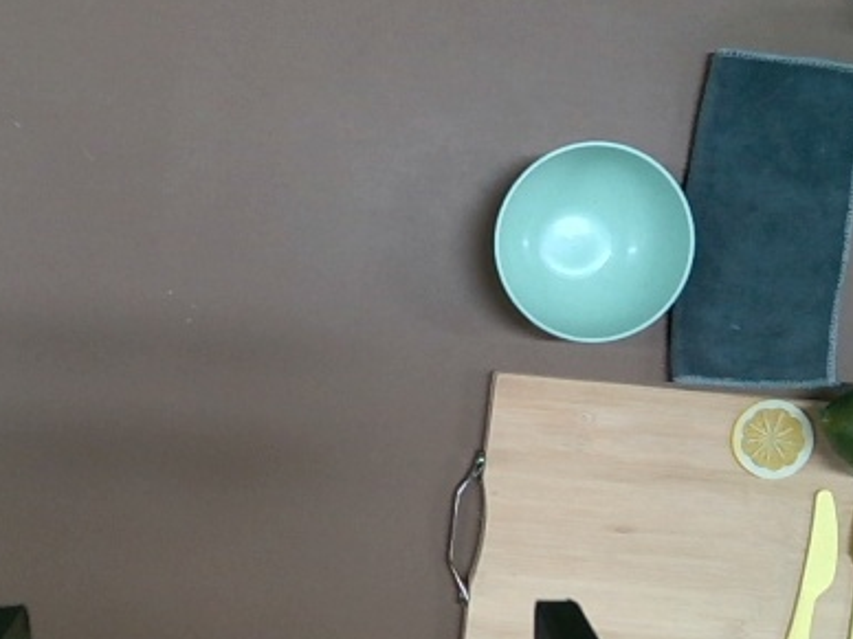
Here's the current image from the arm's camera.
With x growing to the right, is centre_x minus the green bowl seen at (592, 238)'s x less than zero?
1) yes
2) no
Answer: 1
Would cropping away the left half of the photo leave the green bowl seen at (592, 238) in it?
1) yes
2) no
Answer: 1
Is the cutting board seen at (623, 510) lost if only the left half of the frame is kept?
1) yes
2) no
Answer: 1
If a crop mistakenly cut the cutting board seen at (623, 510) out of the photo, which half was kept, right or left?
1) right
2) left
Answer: 2
